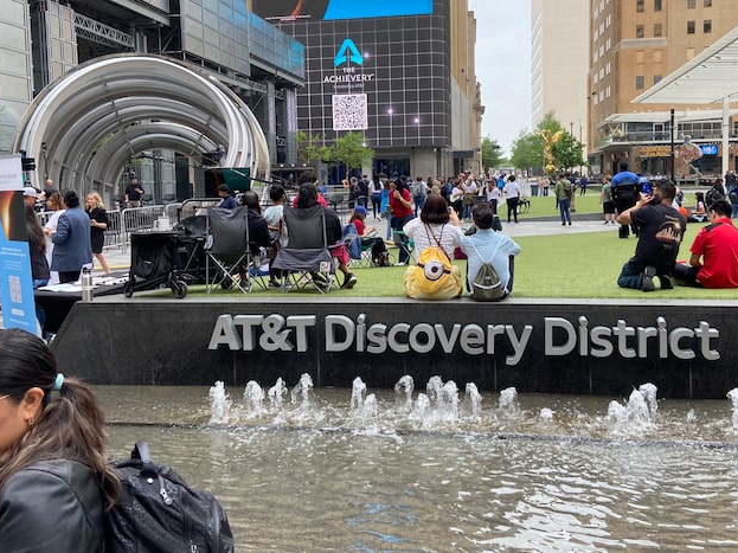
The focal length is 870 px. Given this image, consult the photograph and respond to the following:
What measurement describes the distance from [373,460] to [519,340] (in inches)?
102

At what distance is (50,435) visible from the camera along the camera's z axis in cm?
221

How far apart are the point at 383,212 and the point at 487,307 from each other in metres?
26.8

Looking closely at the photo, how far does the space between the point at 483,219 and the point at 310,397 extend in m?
2.67

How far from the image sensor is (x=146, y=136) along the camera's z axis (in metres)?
30.6

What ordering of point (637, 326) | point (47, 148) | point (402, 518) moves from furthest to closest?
point (47, 148) → point (637, 326) → point (402, 518)

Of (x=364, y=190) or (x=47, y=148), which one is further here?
(x=364, y=190)

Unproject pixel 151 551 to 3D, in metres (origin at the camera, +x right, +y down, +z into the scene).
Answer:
(-0.53, 0.67, 2.14)

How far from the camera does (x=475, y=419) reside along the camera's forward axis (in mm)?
8018

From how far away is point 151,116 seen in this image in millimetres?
26872

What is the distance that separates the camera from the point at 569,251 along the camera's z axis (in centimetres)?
1777

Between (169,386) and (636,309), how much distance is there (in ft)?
16.7

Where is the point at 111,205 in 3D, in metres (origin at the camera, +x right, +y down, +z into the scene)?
(-9.38, -2.60, 32.24)

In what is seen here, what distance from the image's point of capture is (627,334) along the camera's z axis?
28.2 ft

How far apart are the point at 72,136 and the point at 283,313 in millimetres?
18156

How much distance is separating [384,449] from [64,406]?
16.8ft

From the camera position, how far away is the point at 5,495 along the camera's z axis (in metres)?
2.01

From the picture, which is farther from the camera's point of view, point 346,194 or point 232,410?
point 346,194

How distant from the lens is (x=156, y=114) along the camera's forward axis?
2668 cm

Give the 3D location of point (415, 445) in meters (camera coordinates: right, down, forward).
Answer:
(0.39, 1.41, 7.28)

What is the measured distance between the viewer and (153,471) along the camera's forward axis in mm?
2229

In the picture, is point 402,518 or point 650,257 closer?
point 402,518

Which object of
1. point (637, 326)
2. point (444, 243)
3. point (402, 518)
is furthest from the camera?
point (444, 243)
